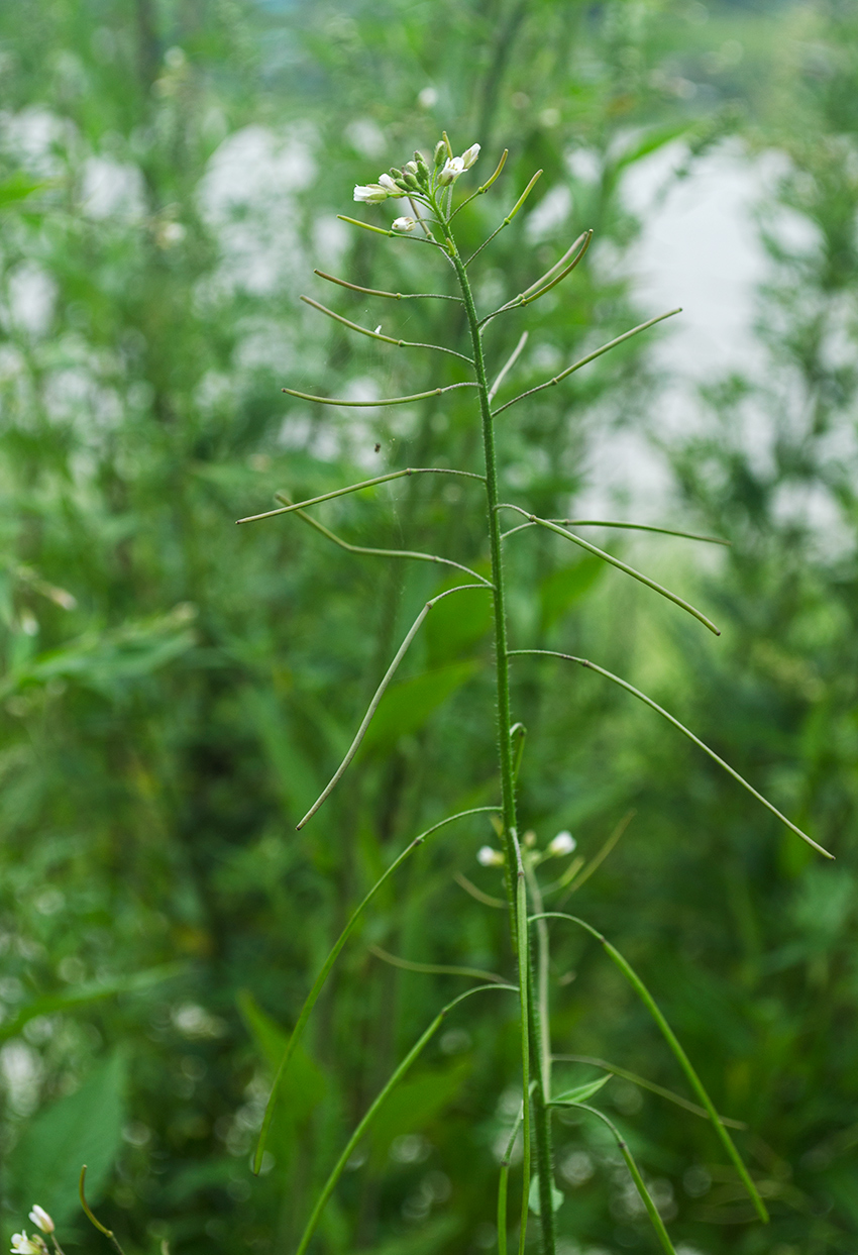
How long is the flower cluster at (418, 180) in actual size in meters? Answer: Around 0.021 m, longest side.
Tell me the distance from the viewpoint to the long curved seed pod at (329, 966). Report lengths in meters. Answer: Close to 0.238 m.
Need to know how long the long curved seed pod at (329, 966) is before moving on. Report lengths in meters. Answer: That's around 0.070 m.
